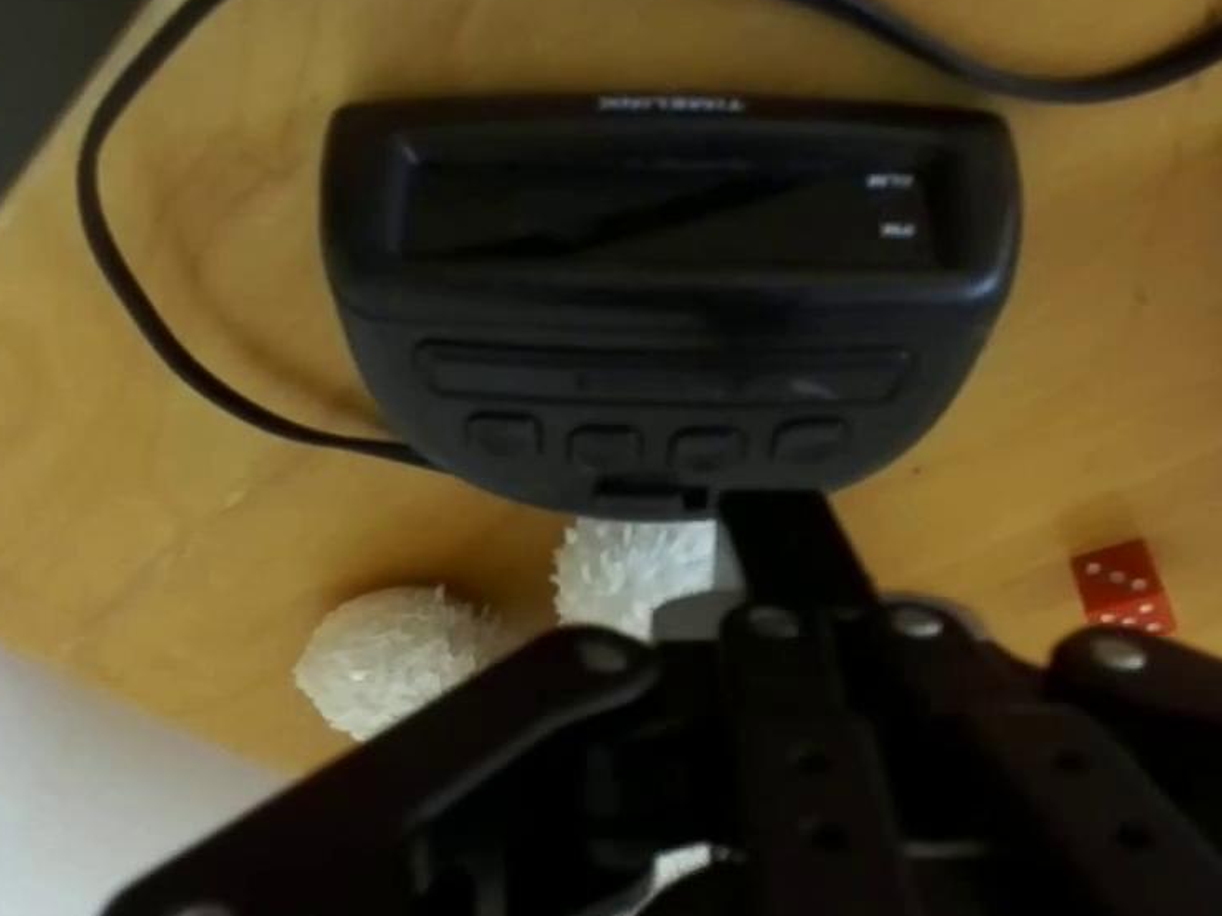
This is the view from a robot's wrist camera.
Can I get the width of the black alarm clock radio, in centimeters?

Roughly 6.4 centimetres.

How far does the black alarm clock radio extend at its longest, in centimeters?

It comes to about 9.0 centimetres.

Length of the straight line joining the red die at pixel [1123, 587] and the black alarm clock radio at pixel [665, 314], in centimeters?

Somewhere around 14.7 centimetres.

